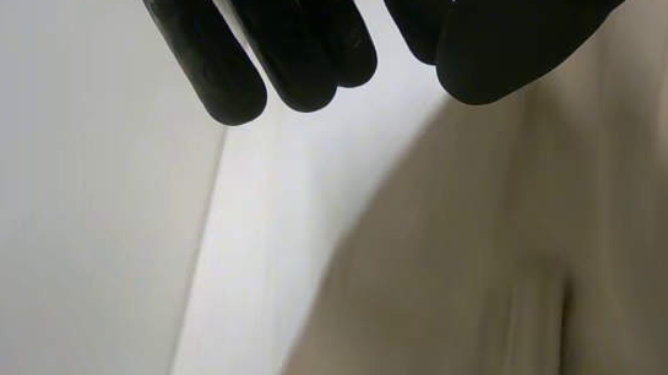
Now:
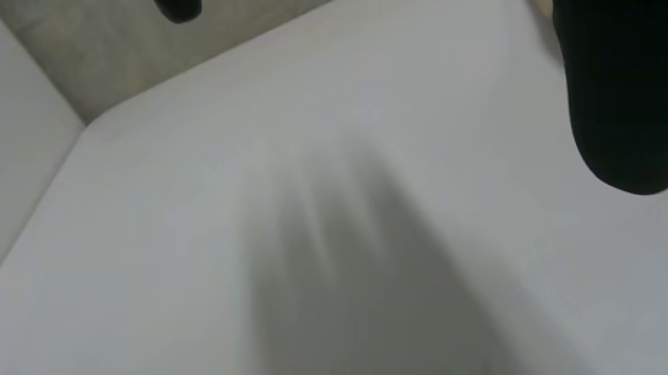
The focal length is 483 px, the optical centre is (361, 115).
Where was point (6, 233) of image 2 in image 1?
[215, 139]
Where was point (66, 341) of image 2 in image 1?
[315, 230]
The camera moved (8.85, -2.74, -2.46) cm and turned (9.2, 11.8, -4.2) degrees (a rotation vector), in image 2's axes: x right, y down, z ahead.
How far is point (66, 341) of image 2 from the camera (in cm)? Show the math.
Same point in image 1: (315, 230)
Lens distortion: small
Without the rotation = (315, 230) rotated by (-9.2, -11.8, 4.2) degrees = (193, 316)
Disparity in x = 193 - 66 = 127 px
Pixels from centre = 193 - 361 = -168 px
Depth = (focal length * move right - pixels from centre * move ahead) / disparity = (483 * 8.85 - (-168) * (-2.46)) / 127 = (4274.55 - 413.28) / 127 = 3861.27 / 127 = 30.4 cm
